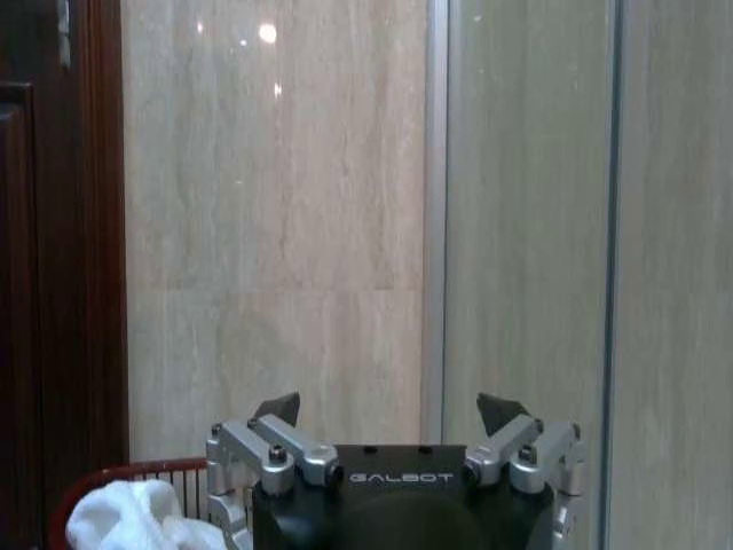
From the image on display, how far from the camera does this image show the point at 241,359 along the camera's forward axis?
25.14 inches

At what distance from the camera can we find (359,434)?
0.680 m

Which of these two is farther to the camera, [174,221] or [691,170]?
[174,221]

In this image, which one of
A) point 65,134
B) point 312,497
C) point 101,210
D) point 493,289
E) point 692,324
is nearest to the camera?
point 312,497

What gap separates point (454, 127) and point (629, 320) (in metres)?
0.395

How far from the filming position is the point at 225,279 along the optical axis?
0.630 metres

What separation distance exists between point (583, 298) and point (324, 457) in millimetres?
303

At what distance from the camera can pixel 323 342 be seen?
66.1 centimetres

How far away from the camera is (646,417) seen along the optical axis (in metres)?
0.290

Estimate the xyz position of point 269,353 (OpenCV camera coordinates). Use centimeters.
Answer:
(-17.6, 9.5, 64.6)

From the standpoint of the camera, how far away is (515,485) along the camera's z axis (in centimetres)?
12.9

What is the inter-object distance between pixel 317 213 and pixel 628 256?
46.9 cm

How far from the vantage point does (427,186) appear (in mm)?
662

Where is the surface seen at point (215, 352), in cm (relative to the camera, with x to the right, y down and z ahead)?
(-26.5, 9.2, 63.1)

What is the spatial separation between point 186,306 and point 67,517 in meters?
0.259

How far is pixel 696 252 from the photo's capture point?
0.265 metres

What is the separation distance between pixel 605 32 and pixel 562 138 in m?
0.076

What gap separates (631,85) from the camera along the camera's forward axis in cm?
29.8

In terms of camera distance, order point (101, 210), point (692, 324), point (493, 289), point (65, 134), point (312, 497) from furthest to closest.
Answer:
1. point (65, 134)
2. point (101, 210)
3. point (493, 289)
4. point (692, 324)
5. point (312, 497)

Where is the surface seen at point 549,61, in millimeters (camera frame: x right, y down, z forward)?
(189, -175, 392)

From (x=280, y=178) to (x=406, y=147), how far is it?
0.228 meters

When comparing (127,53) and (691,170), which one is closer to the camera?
(691,170)
